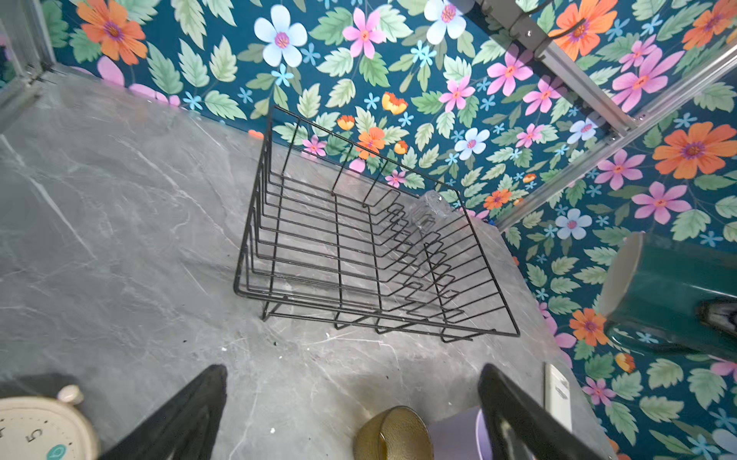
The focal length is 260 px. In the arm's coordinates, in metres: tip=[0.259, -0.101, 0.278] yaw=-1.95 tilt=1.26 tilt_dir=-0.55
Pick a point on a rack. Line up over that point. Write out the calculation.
Rack: at (341, 261)
Spot straight below the gripper: (228, 453)
Offset right in the picture ≈ 0.116 m
Offset up in the picture ≈ 0.263 m
Picture right, in the arm's axes = (cos(yaw), sin(yaw)) = (cos(-1.95), sin(-1.95)) = (-0.370, -0.929)
Picture up, in the arm's axes = (-sin(yaw), cos(yaw)) = (0.929, -0.370)
Move = offset right · picture right + offset up · picture up = 0.116 · (-0.370, -0.929) + 0.263 · (0.929, -0.370) = (0.201, -0.205) m
Goal = tip + move = (0.259, -0.101) + (0.201, -0.205) = (0.460, -0.306) m
Length of the move = √(0.201² + (-0.205)²) = 0.287 m
Lined up before the move (within 0.02 m)? 0.287 ≥ 0.02, so no
